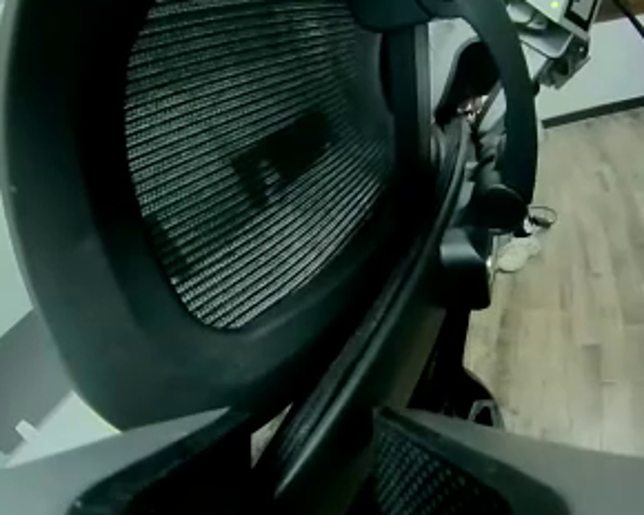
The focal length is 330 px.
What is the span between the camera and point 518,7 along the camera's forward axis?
0.22m

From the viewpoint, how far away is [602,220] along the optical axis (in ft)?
4.62

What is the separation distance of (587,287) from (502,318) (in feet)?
1.24

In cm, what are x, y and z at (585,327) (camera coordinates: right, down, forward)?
(97.7, 26.0, 106.8)

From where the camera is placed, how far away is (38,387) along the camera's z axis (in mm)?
700

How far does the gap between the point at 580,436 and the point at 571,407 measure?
0.10 metres

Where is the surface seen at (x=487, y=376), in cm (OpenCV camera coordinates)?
(60.6, 43.3, 113.3)

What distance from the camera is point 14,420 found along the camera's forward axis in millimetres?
629

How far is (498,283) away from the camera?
1469 mm

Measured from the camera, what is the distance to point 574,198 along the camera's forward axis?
1.65 metres

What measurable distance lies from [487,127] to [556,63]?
8.5 cm

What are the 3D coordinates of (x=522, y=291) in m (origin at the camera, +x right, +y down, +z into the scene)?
(0.876, 0.151, 1.353)

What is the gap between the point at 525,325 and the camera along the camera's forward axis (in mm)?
1219

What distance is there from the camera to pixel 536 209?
1.74 metres

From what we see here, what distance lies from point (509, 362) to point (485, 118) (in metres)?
1.13

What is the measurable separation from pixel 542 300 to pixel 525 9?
1.34 meters

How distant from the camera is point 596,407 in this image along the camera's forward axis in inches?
32.97
